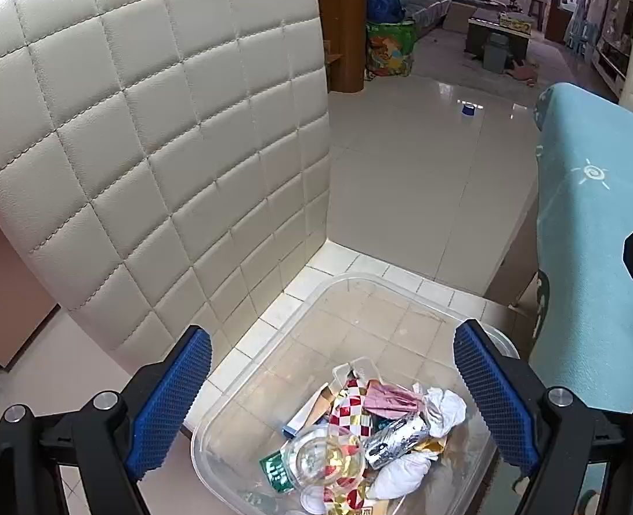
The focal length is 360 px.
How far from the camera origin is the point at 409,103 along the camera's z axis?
199.5 centimetres

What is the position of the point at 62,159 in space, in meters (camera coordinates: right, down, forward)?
(-0.178, -0.063, 0.195)

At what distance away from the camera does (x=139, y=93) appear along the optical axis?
0.233 meters

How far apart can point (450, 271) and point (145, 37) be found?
3.723 feet

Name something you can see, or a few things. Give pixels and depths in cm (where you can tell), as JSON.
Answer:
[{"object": "trash", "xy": [368, 446], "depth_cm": 35.0}, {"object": "blue cloth", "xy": [617, 240], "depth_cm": 20.1}, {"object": "clear tub", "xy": [240, 475]}, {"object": "cream chair", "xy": [130, 138], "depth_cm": 24.2}]

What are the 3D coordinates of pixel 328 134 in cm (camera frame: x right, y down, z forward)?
(1.5, -16.5, 46.0)

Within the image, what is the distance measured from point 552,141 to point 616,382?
0.341 meters

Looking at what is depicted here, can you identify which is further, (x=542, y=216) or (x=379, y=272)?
(x=379, y=272)

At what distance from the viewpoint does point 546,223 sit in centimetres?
29.8

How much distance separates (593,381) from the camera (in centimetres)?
14.1

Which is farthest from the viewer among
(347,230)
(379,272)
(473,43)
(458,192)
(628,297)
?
(473,43)

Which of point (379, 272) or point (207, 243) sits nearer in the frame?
point (207, 243)

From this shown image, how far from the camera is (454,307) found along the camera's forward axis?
0.531m

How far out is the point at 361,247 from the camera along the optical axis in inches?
49.13

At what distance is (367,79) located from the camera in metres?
2.229

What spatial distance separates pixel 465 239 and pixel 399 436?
1049 millimetres

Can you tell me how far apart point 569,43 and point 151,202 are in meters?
5.846

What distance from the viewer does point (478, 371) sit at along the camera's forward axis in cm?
9.3
